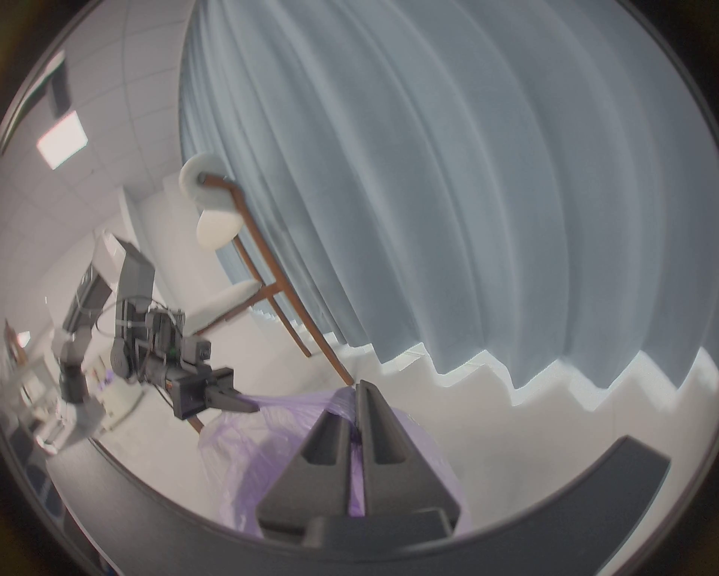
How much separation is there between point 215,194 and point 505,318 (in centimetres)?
69.1

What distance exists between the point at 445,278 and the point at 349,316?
0.40 meters

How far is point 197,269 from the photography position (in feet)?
9.84

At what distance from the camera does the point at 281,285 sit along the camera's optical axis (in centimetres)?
48.4

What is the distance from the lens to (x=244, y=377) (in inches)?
38.39

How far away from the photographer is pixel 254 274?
742mm

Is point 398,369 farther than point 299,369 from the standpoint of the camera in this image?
No

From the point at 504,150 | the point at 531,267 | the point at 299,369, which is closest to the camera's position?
the point at 504,150

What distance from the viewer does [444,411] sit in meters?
0.38

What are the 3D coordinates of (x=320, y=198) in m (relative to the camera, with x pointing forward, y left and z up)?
(0.446, 0.093, 0.219)

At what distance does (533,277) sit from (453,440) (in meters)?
0.34

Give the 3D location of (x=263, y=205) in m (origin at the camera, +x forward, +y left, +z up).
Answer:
(0.673, 0.372, 0.319)

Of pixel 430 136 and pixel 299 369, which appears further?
pixel 299 369

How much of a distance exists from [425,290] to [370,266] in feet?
0.56

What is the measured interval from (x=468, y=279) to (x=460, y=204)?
15.0 cm

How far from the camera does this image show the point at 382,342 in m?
0.57

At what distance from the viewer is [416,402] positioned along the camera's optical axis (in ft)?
1.43

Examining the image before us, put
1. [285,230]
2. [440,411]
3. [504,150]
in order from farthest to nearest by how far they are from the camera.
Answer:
[285,230]
[440,411]
[504,150]

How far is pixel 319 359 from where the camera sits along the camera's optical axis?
0.83m

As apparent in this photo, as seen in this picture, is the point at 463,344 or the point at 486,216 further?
the point at 463,344

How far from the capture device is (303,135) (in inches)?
15.75

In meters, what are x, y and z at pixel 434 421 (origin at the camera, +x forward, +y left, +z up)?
(0.366, -0.170, -0.299)

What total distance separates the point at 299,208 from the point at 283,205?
0.07 meters
